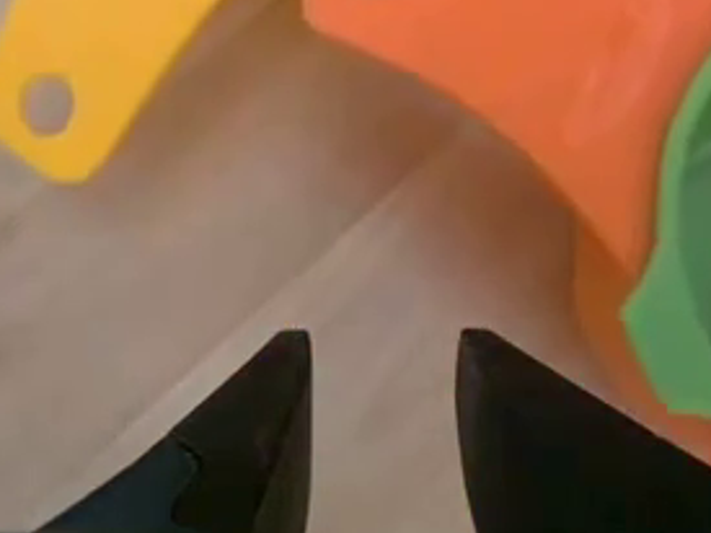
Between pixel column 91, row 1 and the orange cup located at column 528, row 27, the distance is 8 centimetres.
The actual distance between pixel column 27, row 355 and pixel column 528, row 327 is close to 10 centimetres.
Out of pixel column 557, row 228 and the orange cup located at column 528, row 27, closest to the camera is the orange cup located at column 528, row 27.
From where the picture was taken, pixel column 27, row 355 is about 17 centimetres away.
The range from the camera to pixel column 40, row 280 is 17 centimetres.
